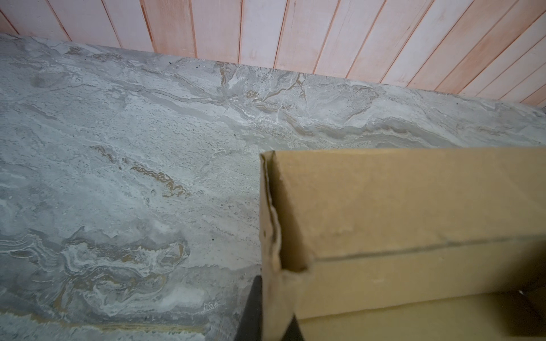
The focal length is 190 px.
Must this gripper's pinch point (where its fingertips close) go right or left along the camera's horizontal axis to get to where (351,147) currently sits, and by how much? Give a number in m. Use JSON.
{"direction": "right", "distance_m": 0.127}

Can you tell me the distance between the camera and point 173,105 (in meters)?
0.26

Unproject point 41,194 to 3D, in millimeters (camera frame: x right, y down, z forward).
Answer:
(-219, 16, 185)

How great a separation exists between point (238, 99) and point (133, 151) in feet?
0.51

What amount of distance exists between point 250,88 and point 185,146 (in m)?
0.14

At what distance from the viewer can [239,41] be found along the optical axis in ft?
1.03

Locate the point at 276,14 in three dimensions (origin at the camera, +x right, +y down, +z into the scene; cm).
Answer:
(1.4, -22.8, 29.0)

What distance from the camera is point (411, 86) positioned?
1.338 feet

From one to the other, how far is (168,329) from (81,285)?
0.08 metres

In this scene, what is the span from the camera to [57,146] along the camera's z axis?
0.688ft

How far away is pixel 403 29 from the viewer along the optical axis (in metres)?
0.32

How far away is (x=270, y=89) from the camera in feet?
1.04

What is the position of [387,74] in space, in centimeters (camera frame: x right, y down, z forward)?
(24.0, -19.0, 38.2)

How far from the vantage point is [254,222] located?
20.7 centimetres

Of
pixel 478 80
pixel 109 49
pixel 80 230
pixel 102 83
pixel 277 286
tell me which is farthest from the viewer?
pixel 478 80

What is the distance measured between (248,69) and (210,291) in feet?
1.02

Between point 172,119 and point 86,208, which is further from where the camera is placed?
point 172,119

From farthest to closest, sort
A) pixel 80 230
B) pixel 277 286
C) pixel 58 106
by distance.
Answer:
pixel 58 106 > pixel 80 230 > pixel 277 286

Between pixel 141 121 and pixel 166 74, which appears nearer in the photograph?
pixel 141 121

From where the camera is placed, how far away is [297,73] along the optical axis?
0.35 m

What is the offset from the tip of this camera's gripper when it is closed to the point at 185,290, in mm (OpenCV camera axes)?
(-71, 44, 75)

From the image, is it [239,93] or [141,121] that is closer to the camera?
[141,121]

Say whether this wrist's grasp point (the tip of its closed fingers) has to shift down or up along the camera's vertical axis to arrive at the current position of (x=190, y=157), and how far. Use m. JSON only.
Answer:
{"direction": "up", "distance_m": 0.071}

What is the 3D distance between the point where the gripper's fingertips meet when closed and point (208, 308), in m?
0.10

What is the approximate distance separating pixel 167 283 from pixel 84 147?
172mm

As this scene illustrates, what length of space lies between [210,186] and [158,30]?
25.4 cm

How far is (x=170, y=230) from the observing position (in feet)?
0.62
